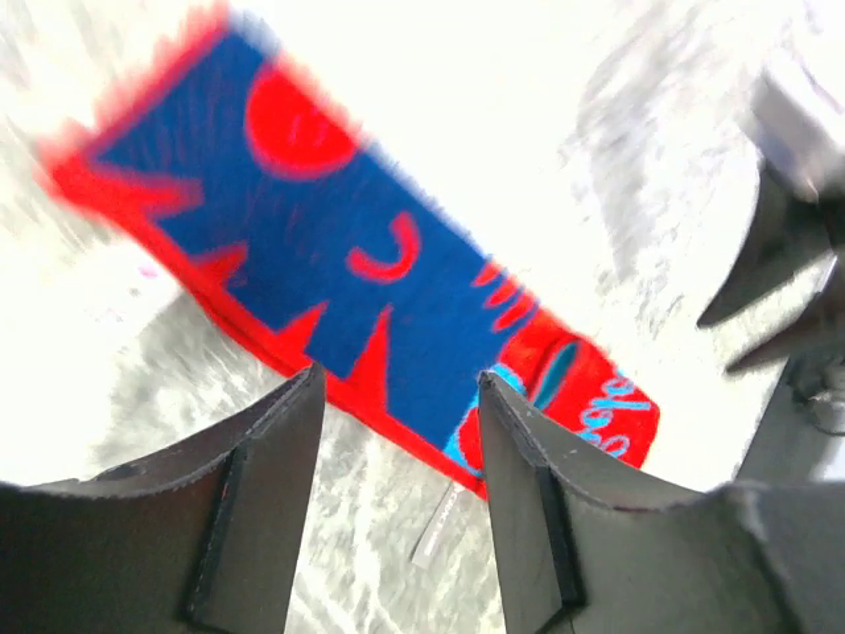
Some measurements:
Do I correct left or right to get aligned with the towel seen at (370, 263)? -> left
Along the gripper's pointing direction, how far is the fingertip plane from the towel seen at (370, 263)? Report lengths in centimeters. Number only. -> 12.3
